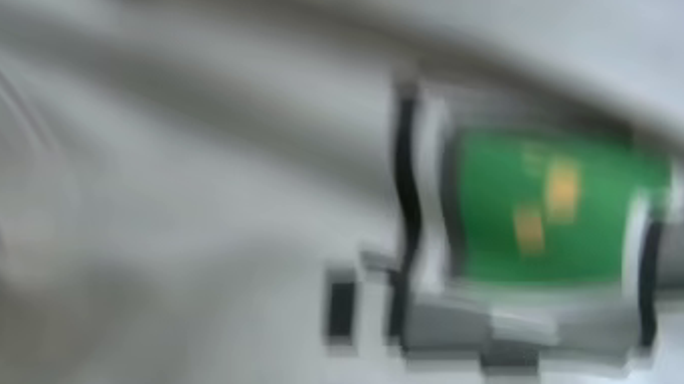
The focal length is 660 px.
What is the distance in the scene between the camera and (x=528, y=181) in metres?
0.190

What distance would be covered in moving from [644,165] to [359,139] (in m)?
0.084

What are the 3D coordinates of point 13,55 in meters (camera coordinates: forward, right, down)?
(0.146, -0.078, -0.033)

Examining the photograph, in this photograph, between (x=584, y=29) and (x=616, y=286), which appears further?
(x=616, y=286)

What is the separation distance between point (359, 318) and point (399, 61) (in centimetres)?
7.5

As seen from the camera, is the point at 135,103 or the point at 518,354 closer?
the point at 135,103

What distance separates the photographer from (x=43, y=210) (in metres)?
0.161

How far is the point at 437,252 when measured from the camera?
19.2cm

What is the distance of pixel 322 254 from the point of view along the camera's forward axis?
18.4 centimetres

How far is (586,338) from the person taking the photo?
0.709ft

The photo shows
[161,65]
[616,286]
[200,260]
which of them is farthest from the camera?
[616,286]

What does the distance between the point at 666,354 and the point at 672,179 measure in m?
0.062

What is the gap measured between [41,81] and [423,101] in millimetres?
96

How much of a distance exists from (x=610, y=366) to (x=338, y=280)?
0.323 feet

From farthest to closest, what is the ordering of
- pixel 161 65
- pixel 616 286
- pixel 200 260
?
pixel 616 286 > pixel 200 260 > pixel 161 65

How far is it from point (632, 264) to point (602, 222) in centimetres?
1.9

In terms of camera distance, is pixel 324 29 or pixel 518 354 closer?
pixel 324 29

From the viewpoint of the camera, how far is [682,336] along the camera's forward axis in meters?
0.224

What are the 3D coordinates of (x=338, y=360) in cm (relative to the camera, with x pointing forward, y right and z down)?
(19.8, -0.2, 5.1)

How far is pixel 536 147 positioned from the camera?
187 mm

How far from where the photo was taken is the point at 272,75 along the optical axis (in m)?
0.163

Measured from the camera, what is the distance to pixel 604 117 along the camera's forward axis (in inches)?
7.44

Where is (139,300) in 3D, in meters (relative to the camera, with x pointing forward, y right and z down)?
(0.176, -0.056, 0.030)
